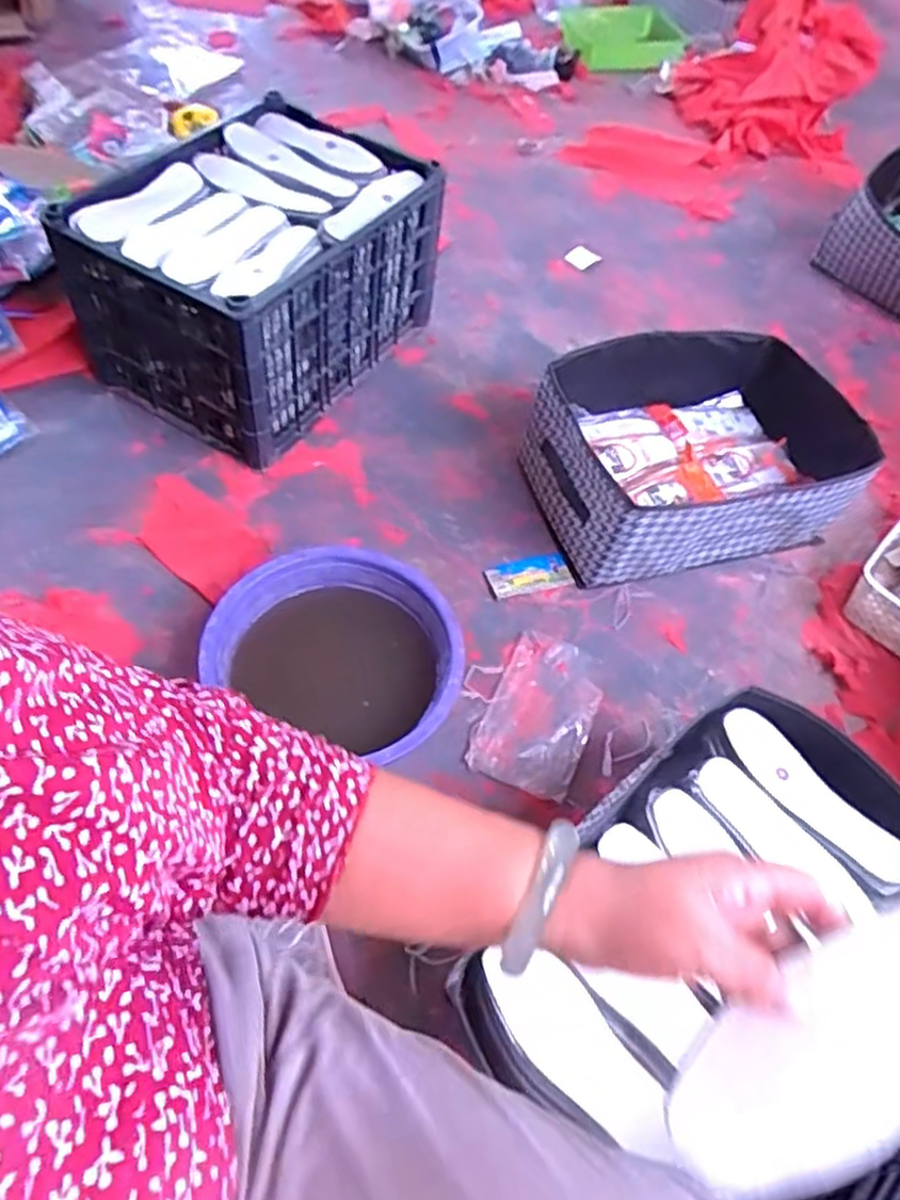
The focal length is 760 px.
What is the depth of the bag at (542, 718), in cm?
96.3
